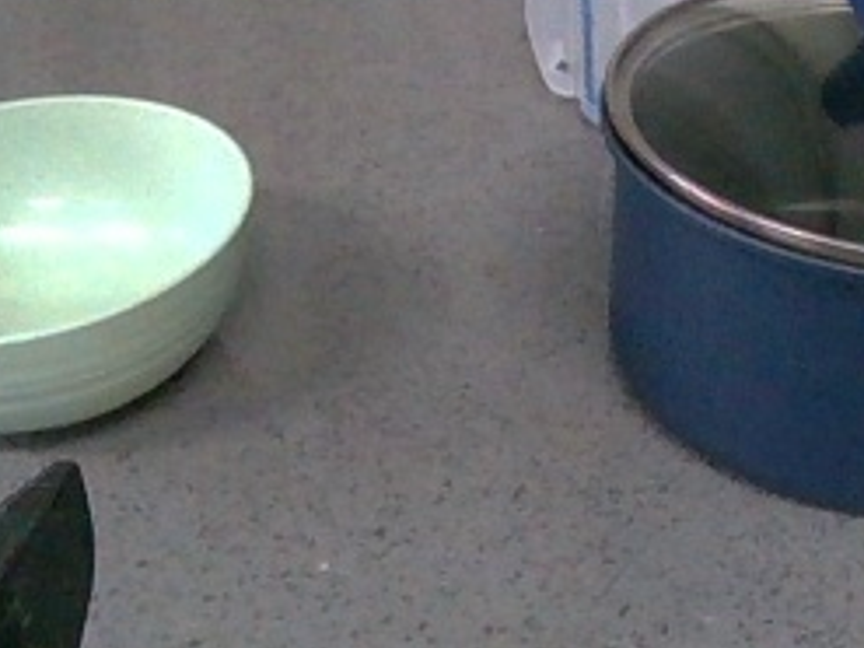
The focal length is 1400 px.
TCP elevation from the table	19.0 cm.
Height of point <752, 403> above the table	3.4 cm.
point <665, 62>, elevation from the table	9.0 cm.
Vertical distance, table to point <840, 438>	3.1 cm.
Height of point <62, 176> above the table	2.7 cm.
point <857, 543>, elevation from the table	0.0 cm.
